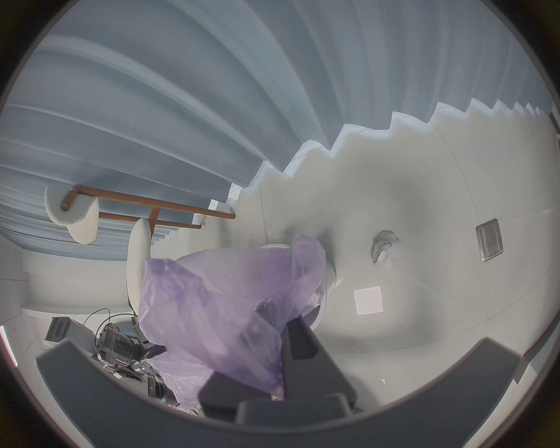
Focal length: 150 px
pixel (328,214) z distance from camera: 20.7 in
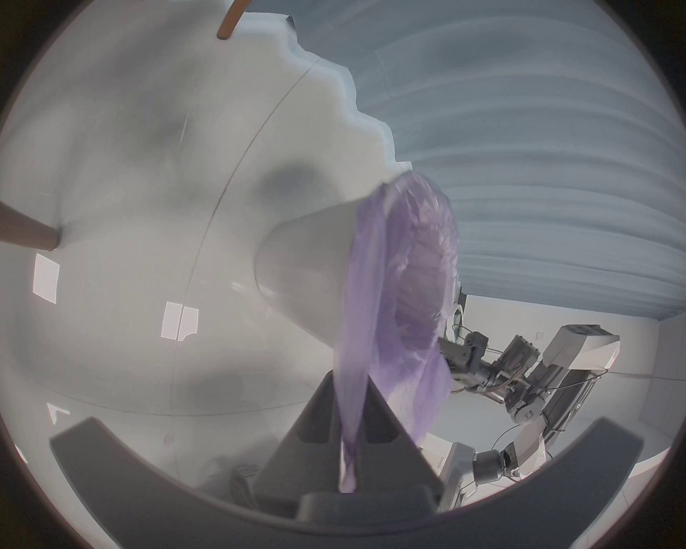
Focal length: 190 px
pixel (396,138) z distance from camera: 18.5 in
